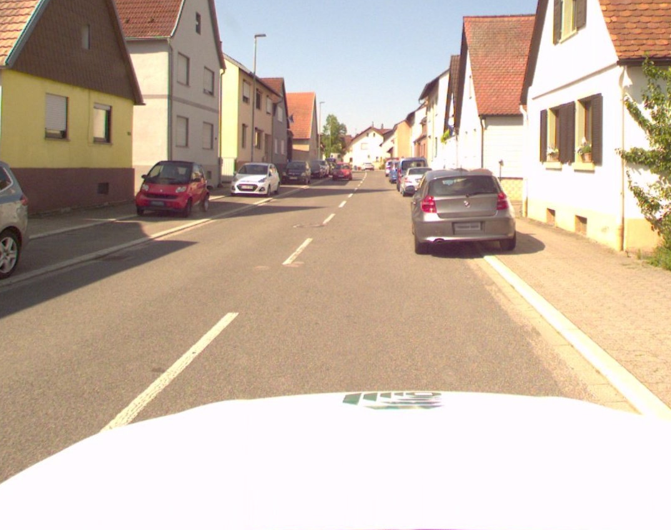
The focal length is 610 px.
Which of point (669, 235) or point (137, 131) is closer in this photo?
point (669, 235)

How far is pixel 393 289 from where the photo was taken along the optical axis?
7.64 m

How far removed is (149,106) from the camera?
82.4 ft

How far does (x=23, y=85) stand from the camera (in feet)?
50.5

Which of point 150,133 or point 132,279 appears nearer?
point 132,279

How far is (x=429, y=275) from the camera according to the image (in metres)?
8.27

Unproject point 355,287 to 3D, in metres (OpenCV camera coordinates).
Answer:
(0.28, 0.24, 7.72)

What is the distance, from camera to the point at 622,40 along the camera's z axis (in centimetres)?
923

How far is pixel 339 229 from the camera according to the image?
47.1 feet

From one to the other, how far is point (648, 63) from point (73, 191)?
15.6 metres

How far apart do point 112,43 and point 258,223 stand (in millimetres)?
8613

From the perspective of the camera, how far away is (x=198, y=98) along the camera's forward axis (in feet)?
94.7

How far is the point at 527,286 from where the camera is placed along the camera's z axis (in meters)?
7.23

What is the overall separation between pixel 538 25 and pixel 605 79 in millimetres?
4579

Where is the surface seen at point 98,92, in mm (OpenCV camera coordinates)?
(-7380, -5394, 19028)

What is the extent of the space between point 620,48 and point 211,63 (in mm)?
25382

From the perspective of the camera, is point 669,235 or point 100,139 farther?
point 100,139

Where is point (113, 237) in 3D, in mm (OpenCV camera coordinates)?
(-4513, -625, 12974)

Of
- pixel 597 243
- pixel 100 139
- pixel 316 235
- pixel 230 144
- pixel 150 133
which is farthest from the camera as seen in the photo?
pixel 230 144

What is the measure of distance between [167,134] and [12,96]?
33.8 ft

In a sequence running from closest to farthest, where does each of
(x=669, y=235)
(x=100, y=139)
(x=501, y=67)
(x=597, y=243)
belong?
1. (x=669, y=235)
2. (x=597, y=243)
3. (x=100, y=139)
4. (x=501, y=67)

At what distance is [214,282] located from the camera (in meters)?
8.27

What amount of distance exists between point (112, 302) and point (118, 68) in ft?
50.3
